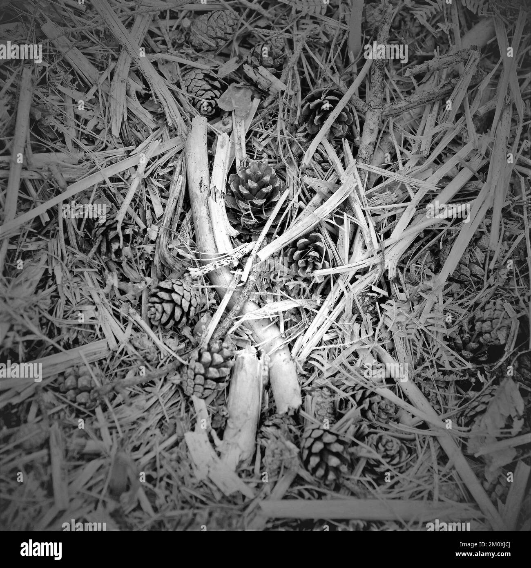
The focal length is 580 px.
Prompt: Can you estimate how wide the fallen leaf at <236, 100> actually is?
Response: about 23 mm

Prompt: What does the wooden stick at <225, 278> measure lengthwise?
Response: about 204 mm

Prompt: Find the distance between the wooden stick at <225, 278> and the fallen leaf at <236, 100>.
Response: about 130 mm

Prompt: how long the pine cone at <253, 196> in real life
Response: about 48 mm

